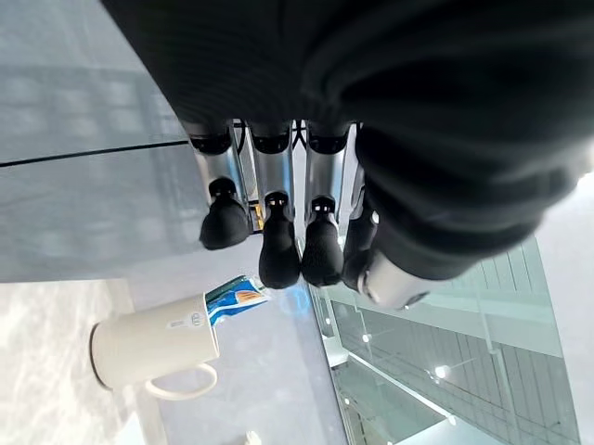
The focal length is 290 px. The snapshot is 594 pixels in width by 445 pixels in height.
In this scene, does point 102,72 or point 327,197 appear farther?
point 102,72

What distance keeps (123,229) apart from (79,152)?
0.134 metres

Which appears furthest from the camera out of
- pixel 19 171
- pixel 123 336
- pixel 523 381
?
pixel 523 381

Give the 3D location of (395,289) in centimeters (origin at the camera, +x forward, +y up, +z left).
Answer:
(9.3, -1.6, -2.9)

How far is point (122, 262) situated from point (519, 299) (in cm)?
171.4

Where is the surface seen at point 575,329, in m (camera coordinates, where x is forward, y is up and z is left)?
(1.043, -0.318, -0.977)

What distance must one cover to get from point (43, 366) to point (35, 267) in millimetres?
287

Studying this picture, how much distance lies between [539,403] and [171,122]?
196.2 cm

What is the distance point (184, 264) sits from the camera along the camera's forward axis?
484mm

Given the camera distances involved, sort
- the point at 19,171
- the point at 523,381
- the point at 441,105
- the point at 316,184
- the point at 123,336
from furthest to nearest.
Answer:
1. the point at 523,381
2. the point at 19,171
3. the point at 123,336
4. the point at 316,184
5. the point at 441,105

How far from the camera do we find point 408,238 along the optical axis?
7.2cm

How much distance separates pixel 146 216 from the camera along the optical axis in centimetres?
47.1

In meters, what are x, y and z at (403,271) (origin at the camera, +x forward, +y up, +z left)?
(0.083, -0.009, -0.029)

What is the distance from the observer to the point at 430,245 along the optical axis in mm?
71

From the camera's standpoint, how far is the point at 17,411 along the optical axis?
0.573ft

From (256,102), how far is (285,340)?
507mm

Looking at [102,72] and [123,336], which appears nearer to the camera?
[123,336]

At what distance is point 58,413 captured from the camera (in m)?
0.216

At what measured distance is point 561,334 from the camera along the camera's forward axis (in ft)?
3.576

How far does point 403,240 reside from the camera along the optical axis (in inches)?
2.92

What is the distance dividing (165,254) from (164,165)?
0.149m

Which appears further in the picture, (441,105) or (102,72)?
(102,72)

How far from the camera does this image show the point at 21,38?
1.427 ft
